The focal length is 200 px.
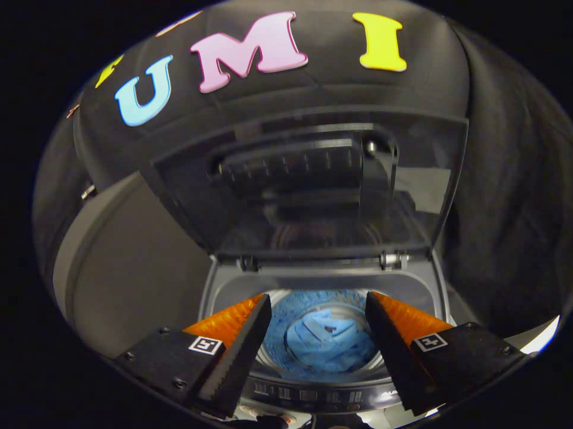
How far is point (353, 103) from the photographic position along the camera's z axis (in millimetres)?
523

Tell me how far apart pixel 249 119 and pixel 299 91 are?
0.200 metres

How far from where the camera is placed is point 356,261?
0.243 metres

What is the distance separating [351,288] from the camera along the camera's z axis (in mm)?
251

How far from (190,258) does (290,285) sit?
7.46 inches

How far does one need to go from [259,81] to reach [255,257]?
0.597 meters

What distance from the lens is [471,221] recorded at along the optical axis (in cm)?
49.5

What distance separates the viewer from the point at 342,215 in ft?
0.663

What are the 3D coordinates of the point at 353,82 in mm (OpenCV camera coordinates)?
(186, -494, 463)

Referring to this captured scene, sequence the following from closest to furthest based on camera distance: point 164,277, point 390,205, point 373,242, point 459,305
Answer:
point 390,205 → point 373,242 → point 164,277 → point 459,305

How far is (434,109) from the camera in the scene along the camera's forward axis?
18.28 inches

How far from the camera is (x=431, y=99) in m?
0.439

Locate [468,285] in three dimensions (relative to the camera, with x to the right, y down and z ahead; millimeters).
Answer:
(653, 298, 435)

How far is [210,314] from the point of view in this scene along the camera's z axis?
24.5 centimetres

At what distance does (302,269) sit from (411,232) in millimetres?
156

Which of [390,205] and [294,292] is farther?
[294,292]

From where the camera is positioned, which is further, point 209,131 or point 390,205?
point 209,131

